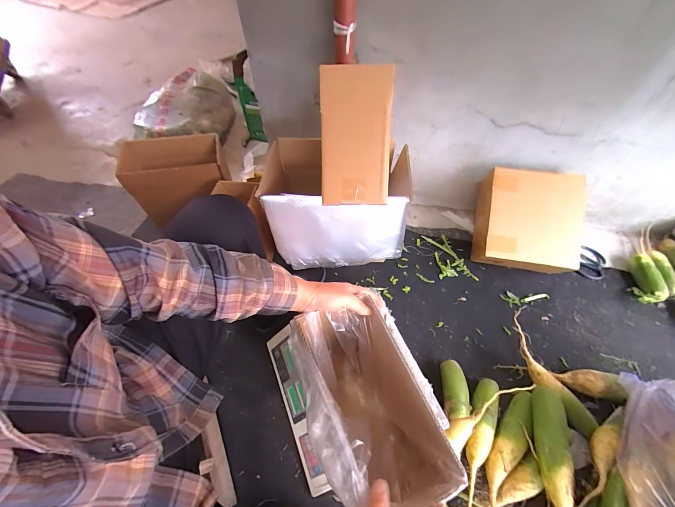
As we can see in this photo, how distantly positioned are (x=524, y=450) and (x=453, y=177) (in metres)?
0.76

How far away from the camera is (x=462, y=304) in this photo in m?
0.83

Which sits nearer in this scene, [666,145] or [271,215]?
[271,215]

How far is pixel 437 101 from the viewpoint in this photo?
0.78 m

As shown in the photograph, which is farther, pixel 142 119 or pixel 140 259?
pixel 142 119

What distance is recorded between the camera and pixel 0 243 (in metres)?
0.20

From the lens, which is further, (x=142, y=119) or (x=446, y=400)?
(x=142, y=119)

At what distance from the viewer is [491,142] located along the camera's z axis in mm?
855

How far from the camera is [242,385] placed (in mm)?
702

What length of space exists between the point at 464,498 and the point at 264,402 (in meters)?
0.46

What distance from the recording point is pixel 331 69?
0.48 meters

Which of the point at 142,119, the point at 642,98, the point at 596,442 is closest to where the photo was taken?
the point at 596,442

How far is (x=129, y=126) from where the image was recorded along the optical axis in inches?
59.41

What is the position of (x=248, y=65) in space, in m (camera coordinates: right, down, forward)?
(-0.260, -0.549, 0.842)

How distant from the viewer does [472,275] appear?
0.89 m

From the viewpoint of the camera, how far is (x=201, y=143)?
2.921 feet

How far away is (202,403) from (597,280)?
3.669 ft

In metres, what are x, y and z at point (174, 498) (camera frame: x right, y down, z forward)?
(-0.170, 0.257, 0.301)

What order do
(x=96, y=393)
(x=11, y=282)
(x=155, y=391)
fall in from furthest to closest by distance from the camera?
1. (x=155, y=391)
2. (x=96, y=393)
3. (x=11, y=282)

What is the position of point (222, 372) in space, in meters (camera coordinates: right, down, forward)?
(-0.286, 0.298, 0.718)

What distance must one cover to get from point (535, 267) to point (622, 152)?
1.342ft

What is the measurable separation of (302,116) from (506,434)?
3.183 feet

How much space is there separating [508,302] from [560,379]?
218 mm
